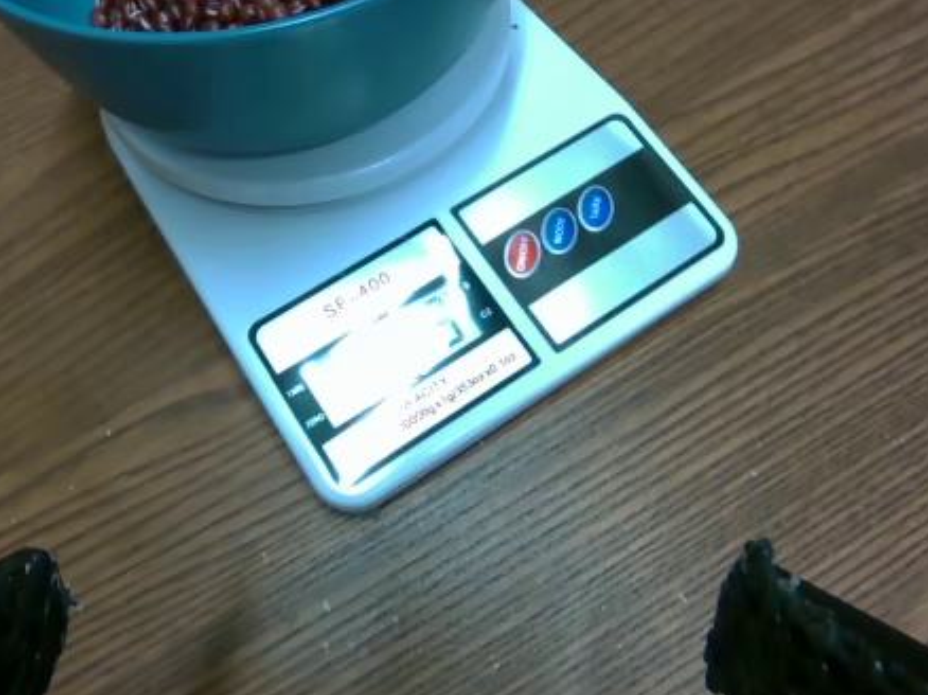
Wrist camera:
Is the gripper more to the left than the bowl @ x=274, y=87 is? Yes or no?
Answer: No
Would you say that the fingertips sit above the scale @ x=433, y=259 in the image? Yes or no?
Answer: No.
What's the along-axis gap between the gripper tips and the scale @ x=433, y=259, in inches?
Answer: Along the tool axis, the scale @ x=433, y=259 sits beyond the tool tip by 5.1 in.
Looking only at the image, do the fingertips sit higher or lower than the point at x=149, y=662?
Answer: The fingertips are higher in the image.
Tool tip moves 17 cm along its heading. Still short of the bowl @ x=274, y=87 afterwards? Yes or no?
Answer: No
